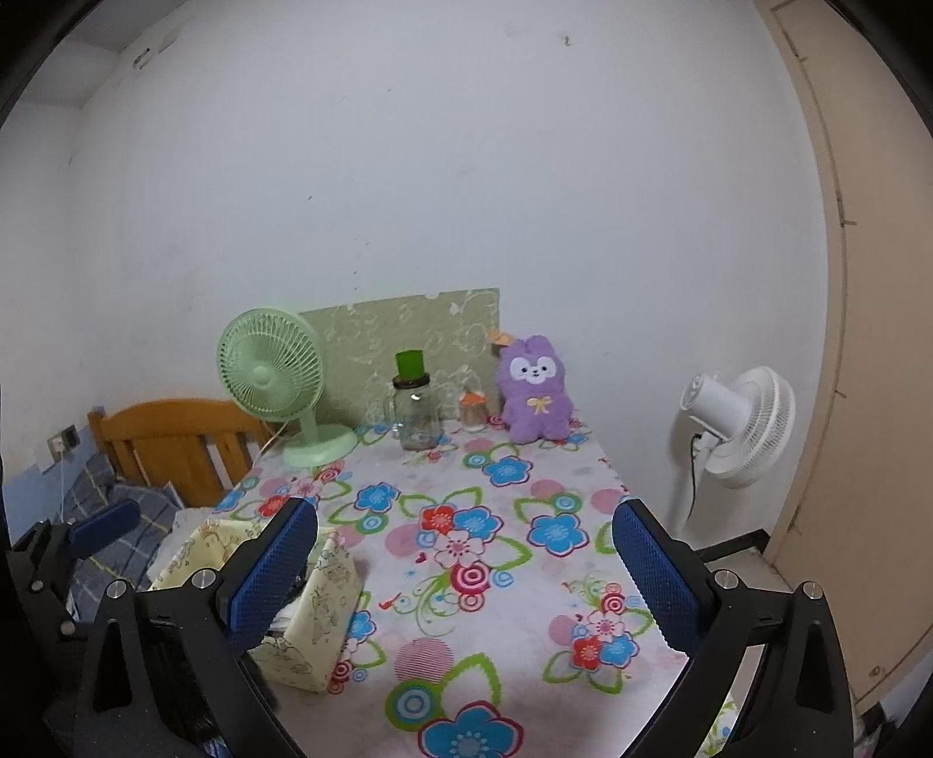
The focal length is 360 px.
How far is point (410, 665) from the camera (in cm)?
27.4
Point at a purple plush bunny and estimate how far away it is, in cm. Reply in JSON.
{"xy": [534, 390], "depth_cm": 66.9}
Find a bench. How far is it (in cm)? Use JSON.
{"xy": [525, 589], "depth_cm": 35.5}
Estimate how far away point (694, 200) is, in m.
0.620
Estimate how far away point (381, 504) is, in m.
0.536
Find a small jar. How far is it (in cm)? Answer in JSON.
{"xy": [474, 411], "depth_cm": 72.8}
